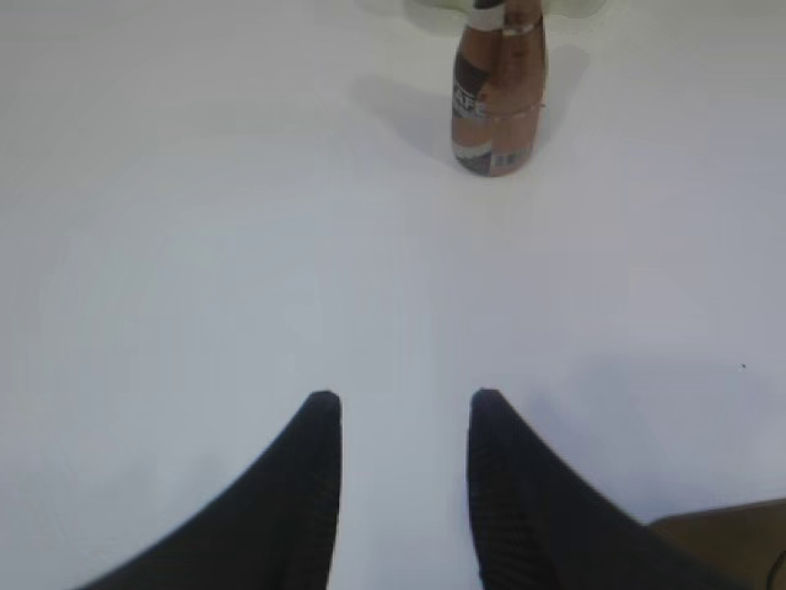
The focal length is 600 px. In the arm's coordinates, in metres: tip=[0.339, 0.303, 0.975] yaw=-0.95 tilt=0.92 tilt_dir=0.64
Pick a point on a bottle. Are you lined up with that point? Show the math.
Bottle: pixel (500, 58)
Spot straight below the gripper: (407, 562)
Offset right in the image: about 0.053 m
Offset up in the image: about 0.248 m
Image right, in the arm's axes = (cos(yaw), sin(yaw)) = (cos(-0.95), sin(-0.95)) = (0.582, -0.813)
Image up, in the arm's axes = (-sin(yaw), cos(yaw)) = (0.813, 0.582)
Move = offset right * image right + offset up * image up = 0.053 * (0.582, -0.813) + 0.248 * (0.813, 0.582) = (0.232, 0.101) m
Goal = tip + move = (0.339, 0.303) + (0.232, 0.101) = (0.571, 0.404) m
Distance to move = sqrt(0.232^2 + 0.101^2) = 0.253 m
Lined up (within 0.02 m)? 0.253 >= 0.02, so no
